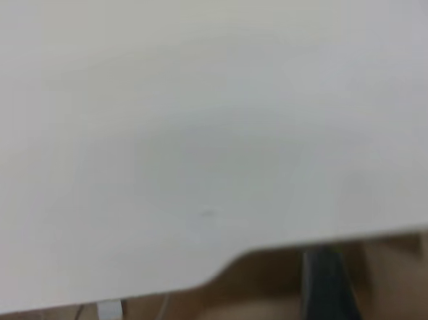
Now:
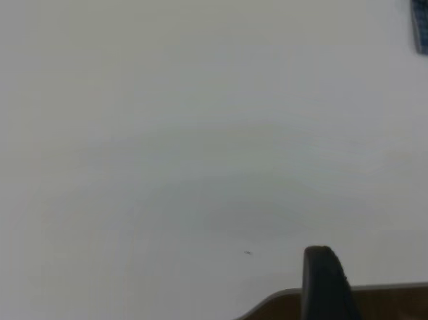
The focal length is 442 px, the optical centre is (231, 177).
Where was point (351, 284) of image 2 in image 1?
[312, 238]
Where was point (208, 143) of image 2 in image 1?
[154, 94]
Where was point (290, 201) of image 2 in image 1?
[247, 155]
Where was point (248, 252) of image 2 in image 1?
[206, 213]
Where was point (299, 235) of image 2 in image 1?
[258, 191]
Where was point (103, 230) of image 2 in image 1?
[46, 199]
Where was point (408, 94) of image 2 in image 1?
[366, 28]
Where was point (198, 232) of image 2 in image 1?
[151, 195]
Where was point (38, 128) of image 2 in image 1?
out of view
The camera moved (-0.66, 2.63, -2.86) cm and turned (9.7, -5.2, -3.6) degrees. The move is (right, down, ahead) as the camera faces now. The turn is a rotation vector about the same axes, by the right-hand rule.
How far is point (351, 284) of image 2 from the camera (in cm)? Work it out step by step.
Match in image 1: (312, 238)
Lens distortion: small
Without the rotation = (312, 238) rotated by (-9.7, 5.2, 3.6) degrees = (352, 326)
Shift in y = 326 - 284 = 42 px
Pixels from centre = 326 - 177 = 149 px
Depth = (focal length × move down - pixels from centre × move ahead) / shift = (442 × 2.63 - 149 × (-2.86)) / 42 = (1162.46 - (-426.14)) / 42 = 1588.6 / 42 = 37.8 cm
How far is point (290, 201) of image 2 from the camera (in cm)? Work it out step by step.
Match in image 1: (247, 155)
Lens distortion: small
Without the rotation = (247, 155) rotated by (-9.7, 5.2, 3.6) degrees = (287, 233)
Shift in y = 233 - 201 = 32 px
Pixels from centre = 233 - 177 = 56 px
Depth = (focal length × move down - pixels from centre × move ahead) / shift = (442 × 2.63 - 56 × (-2.86)) / 32 = (1162.46 - (-160.16)) / 32 = 1322.62 / 32 = 41.3 cm
